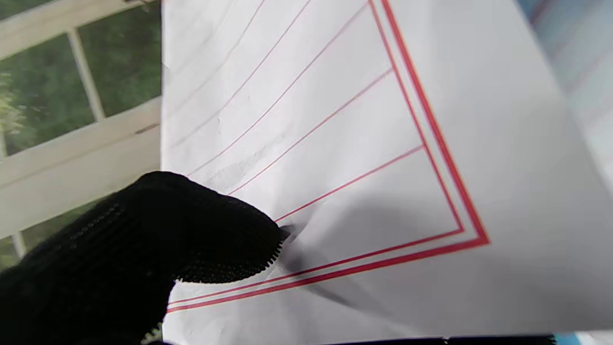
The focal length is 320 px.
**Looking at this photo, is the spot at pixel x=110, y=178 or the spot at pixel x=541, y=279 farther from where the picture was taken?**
the spot at pixel x=110, y=178

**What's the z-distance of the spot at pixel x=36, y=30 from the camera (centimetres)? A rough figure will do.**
59 centimeters

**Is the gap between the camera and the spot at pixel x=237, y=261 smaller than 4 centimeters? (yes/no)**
no

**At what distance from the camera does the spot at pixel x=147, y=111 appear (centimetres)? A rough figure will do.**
56 centimeters

